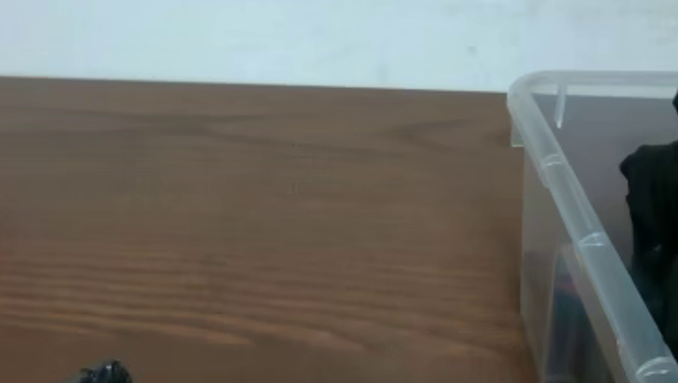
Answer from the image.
Depth-wise, pixel (x=431, y=39) exceeds pixel (x=207, y=175) by 8.8 cm.
Depth-wise, of pixel (x=528, y=80) and pixel (x=49, y=276), the nearer is pixel (x=528, y=80).
Judging by eye, pixel (x=478, y=296) is 35.5 cm from the camera.
The estimated distance from pixel (x=307, y=93) to pixel (x=207, y=175) is 17.0 cm.
